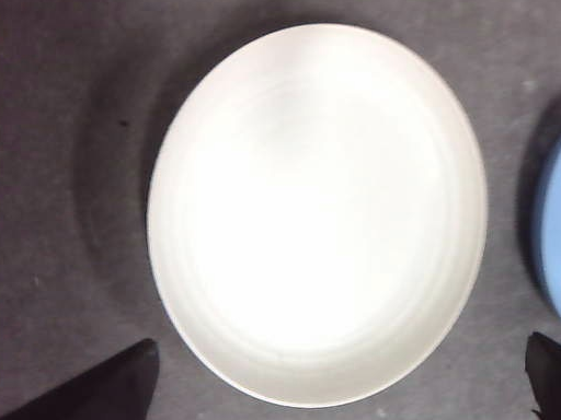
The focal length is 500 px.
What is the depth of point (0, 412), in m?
0.216
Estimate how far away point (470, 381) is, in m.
0.363
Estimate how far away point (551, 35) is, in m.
0.367
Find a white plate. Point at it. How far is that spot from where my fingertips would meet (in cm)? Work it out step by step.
Where the fingertips would meet: pixel (348, 349), depth ≈ 12.3 cm
White plate: pixel (318, 202), depth ≈ 28.5 cm
Ahead = object depth − fingertip depth = 28.5 − 12.3 = 16.2 cm
Right of the fingertips ≈ -1.6 cm
Down from the fingertips ≈ -4.5 cm
Straight-line distance = √(ahead² + right² + down²) = √(16.2² + (-1.6)² + (-4.5)²) = 16.9 cm
